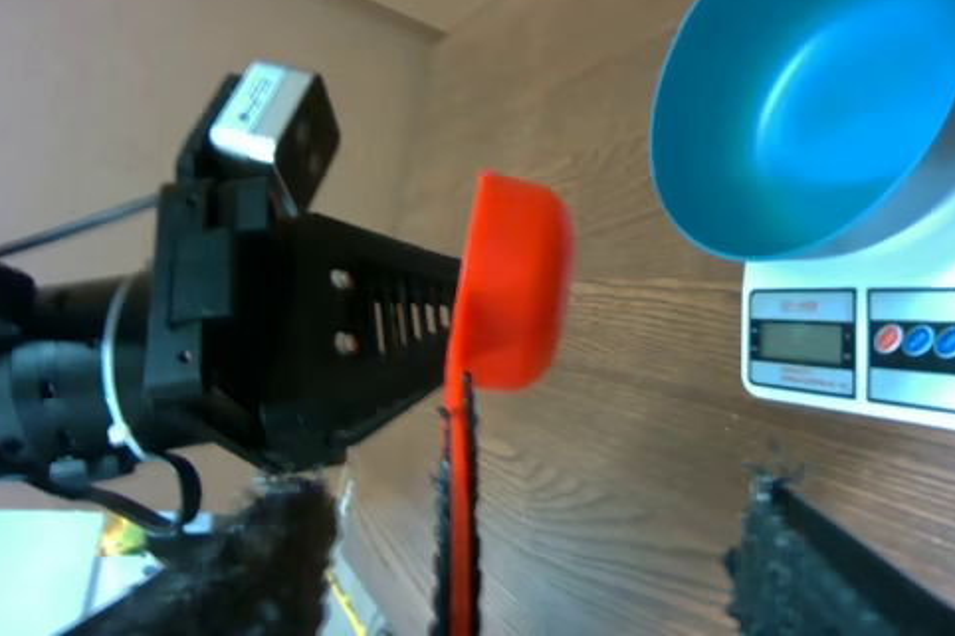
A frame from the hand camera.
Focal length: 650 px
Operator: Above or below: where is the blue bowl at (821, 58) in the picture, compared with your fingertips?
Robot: above
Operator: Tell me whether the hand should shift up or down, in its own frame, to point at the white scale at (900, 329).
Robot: down
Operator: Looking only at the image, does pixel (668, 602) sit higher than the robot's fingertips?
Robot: no
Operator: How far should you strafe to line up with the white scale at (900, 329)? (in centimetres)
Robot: right: 16.7 centimetres
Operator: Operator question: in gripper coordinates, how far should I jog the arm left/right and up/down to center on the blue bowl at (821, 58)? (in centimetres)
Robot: right: 14.4 centimetres, up: 3.5 centimetres
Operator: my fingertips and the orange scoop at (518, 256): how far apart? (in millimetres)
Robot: ~80 millimetres
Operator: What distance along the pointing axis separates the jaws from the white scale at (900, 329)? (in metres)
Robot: ~0.194 metres
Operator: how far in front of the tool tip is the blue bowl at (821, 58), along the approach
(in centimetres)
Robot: ~28.6 centimetres
